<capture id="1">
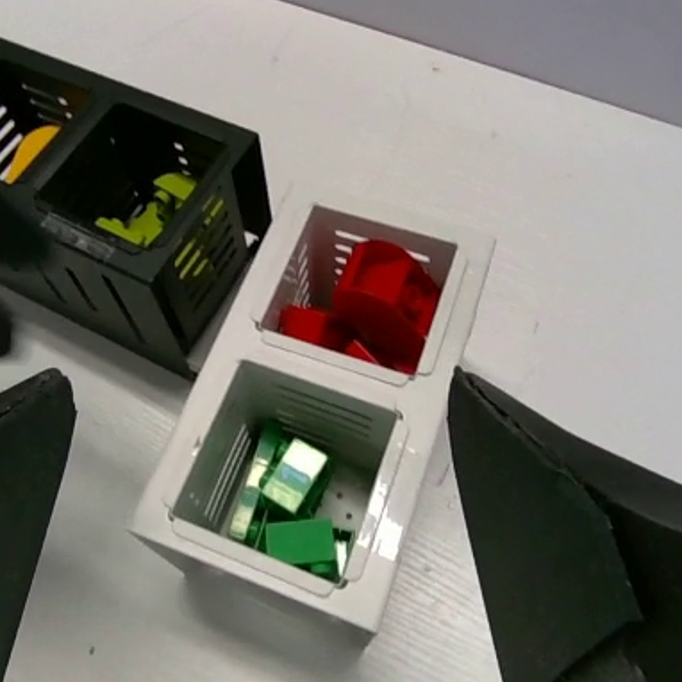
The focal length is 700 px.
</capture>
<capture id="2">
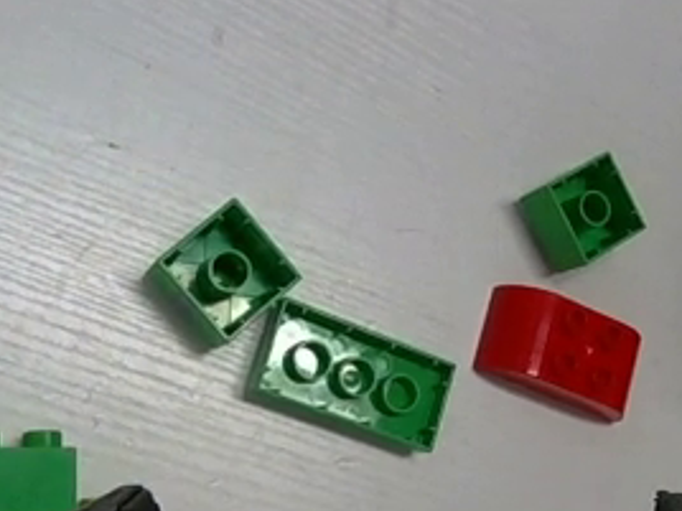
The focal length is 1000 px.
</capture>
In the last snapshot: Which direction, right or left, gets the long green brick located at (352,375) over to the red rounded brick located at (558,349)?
Right
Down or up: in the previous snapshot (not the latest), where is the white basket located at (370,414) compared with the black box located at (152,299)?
Down
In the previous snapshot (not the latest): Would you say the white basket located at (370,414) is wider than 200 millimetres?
No
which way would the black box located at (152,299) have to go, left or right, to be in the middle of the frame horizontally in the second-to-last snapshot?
Right
